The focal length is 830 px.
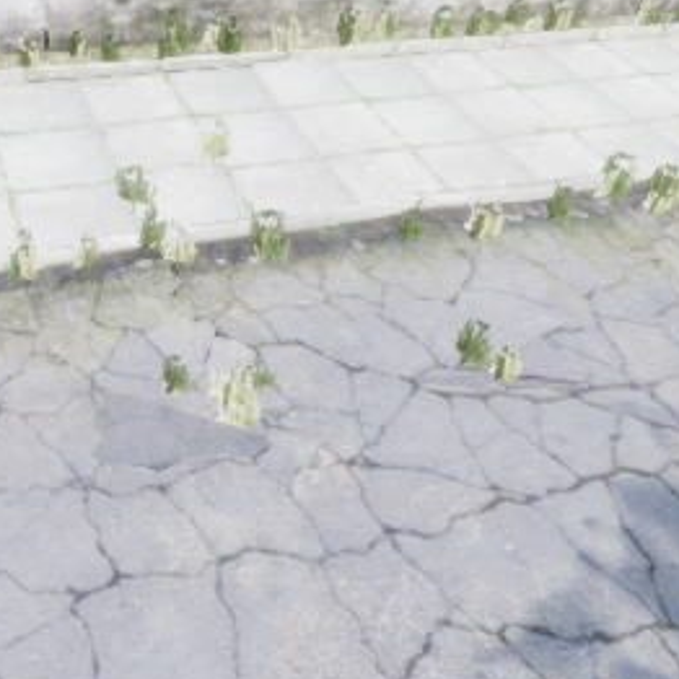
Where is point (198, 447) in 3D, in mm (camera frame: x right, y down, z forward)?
(-910, 660, 5119)

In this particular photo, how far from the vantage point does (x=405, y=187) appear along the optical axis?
797 centimetres

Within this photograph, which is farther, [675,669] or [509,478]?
[509,478]

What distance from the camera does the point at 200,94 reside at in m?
8.65

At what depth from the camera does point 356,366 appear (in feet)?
19.9

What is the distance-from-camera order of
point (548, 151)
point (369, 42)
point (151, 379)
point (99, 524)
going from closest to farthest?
point (99, 524) → point (151, 379) → point (548, 151) → point (369, 42)

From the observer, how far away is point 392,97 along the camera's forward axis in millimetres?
9324

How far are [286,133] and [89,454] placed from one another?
14.7 feet

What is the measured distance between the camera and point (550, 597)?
16.5 feet

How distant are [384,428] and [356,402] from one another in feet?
0.89

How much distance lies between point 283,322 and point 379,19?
5883 mm

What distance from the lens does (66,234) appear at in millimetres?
6531

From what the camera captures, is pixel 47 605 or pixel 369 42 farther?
pixel 369 42

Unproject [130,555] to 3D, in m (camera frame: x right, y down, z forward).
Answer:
(-1.20, 1.21, 4.60)

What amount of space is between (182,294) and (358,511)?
7.28 ft

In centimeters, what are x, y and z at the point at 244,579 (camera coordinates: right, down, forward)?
(-56, 132, 466)

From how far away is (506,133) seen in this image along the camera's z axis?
9.08 m

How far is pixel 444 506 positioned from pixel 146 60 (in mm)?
5966

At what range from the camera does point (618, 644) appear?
4896mm

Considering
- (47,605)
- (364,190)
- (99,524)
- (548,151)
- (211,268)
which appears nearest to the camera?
(47,605)

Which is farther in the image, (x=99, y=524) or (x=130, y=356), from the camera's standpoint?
(x=130, y=356)

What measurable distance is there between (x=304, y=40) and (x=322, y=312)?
5056mm

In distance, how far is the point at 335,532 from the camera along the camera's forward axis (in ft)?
16.4
